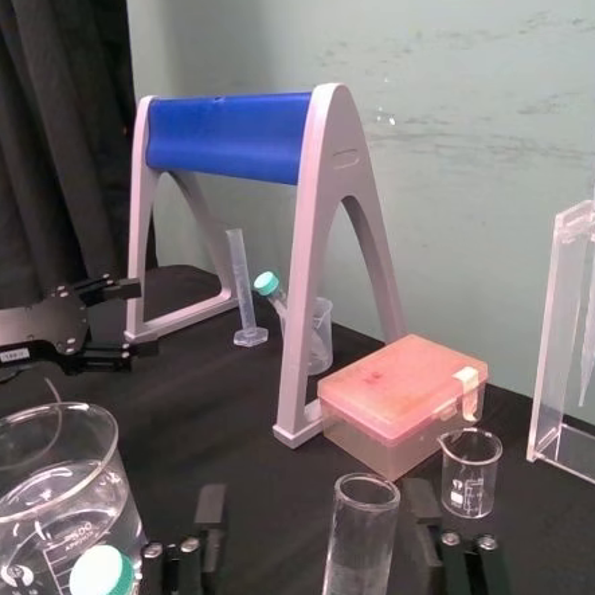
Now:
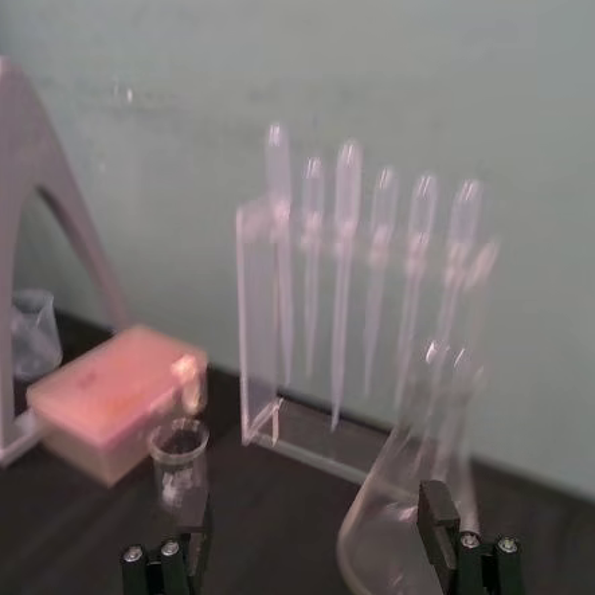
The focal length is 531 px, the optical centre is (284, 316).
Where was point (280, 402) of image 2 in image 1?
[562, 427]
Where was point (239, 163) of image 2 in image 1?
[505, 182]
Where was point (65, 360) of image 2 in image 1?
[338, 362]
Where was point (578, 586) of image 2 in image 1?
out of view
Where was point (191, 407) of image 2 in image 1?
[468, 419]
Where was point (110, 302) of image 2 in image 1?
[389, 310]
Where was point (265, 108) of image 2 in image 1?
[541, 123]
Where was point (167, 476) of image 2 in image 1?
[456, 481]
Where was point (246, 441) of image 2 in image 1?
[529, 461]
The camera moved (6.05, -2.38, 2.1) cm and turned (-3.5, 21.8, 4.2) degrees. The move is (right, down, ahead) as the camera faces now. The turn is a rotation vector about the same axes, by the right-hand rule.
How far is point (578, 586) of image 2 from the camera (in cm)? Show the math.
Same point in image 1: out of view, so can't triangulate
Estimated depth ≈ 31.5 cm
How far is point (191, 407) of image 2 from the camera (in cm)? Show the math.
Same point in image 1: (468, 419)
Lens distortion: small
Corrected for the turn = (468, 419) rotated by (3.5, -21.8, -4.2) degrees = (264, 375)
Shift in x = 264 - 191 = 73 px
Pixels from centre = 264 - 284 = -20 px
Depth = (focal length · move right - pixels from centre · move ahead) / shift = (531 · 6.05 - (-20) · 2.1) / 73 = (3212.55 - (-42)) / 73 = 3254.55 / 73 = 44.6 cm
